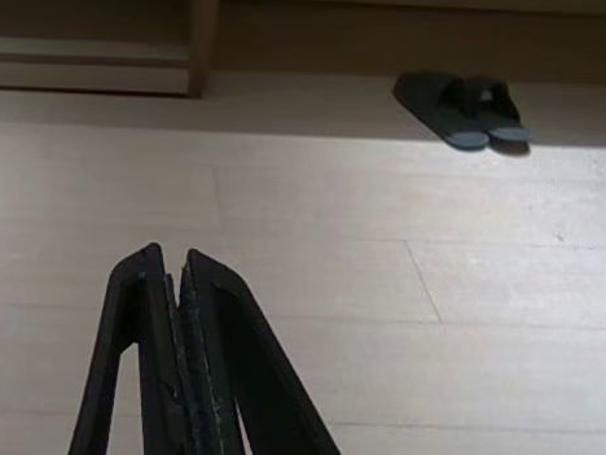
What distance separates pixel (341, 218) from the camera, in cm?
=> Around 140 centimetres.
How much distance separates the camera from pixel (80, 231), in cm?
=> Around 124 centimetres.
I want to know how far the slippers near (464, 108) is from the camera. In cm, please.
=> Around 174 centimetres.
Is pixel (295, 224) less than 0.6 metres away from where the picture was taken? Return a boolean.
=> False
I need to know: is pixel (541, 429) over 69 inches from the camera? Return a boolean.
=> False
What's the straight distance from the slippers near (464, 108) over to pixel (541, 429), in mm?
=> Around 808 millimetres.
